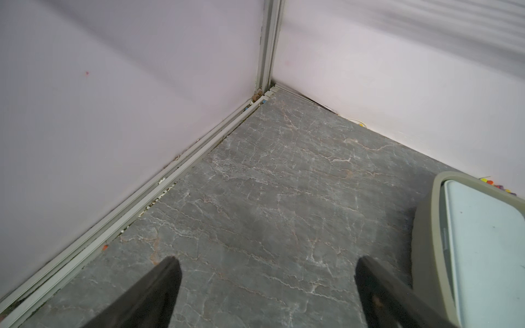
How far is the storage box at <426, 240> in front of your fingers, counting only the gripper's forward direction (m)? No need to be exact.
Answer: roughly 0.09 m
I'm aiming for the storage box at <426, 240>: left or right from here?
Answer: right
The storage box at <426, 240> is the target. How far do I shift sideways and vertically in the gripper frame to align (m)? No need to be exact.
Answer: right: 0.19 m and down: 0.09 m
